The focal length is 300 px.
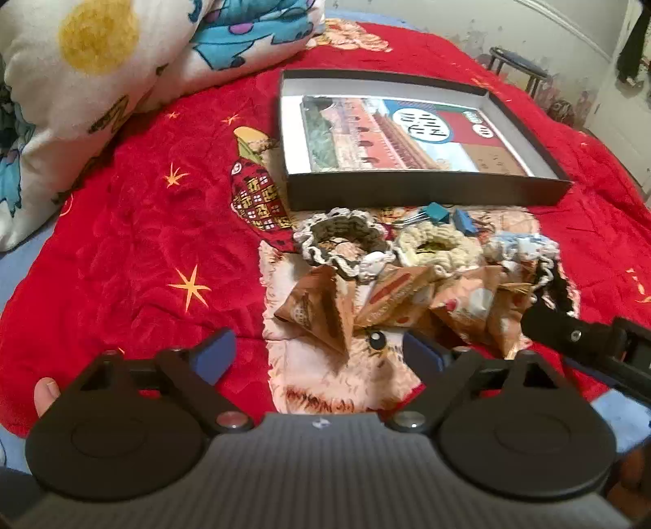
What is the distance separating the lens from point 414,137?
0.315 meters

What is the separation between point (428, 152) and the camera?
30.1 centimetres

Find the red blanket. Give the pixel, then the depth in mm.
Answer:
(143,244), 185 mm

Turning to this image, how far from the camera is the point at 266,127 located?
314 mm

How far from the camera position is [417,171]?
0.740 ft

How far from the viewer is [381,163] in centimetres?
28.3

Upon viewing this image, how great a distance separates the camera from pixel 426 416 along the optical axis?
61 mm

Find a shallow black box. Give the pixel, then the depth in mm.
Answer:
(423, 187), 241 mm

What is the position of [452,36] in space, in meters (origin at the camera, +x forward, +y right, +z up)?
(1.116, 0.659, 1.120)

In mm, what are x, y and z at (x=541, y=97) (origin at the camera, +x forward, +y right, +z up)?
(1530, 1603, 1172)

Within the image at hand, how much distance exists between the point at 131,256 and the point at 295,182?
141 mm

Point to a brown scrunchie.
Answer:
(346, 240)

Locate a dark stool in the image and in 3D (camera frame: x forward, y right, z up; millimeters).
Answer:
(521, 62), at (909, 882, 864)

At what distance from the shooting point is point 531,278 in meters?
0.183

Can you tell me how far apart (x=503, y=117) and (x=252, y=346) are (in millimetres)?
440

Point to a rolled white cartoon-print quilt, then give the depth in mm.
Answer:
(102, 81), 182 mm

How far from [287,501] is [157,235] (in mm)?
198

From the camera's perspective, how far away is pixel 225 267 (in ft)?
0.701

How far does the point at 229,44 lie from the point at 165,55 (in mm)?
132

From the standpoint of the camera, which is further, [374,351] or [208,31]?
[208,31]

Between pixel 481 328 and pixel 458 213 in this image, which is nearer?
pixel 481 328

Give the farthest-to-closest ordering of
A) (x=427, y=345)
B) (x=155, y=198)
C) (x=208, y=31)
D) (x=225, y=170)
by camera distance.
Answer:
(x=208, y=31)
(x=225, y=170)
(x=155, y=198)
(x=427, y=345)

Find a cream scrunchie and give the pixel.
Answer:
(435, 248)
